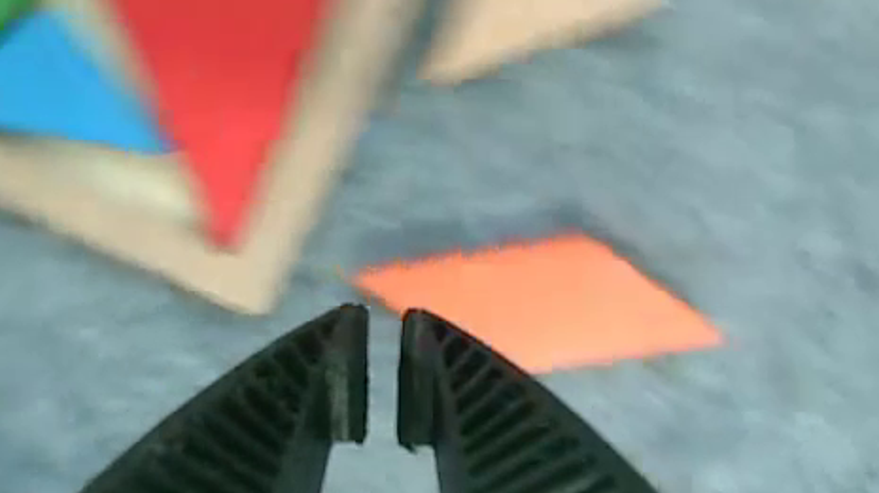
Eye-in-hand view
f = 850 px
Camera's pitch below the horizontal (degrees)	73
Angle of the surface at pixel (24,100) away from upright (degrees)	88
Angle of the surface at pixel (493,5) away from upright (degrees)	89
